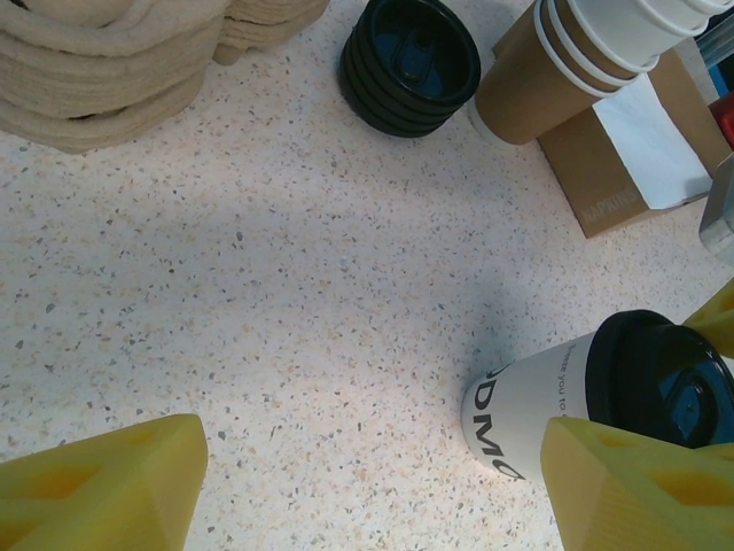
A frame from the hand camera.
### Distance of pixel (x=352, y=202) from the lens, in mm? Number only.
293

### In terms of depth, which comes first from the camera: pixel (x=295, y=299) or pixel (x=672, y=458)?
pixel (x=672, y=458)

### depth from camera for pixel (x=663, y=412)
I need it in mm. Number only.
169

### So how far away from us is pixel (x=336, y=489) in this picture, in mm? Number only.
228

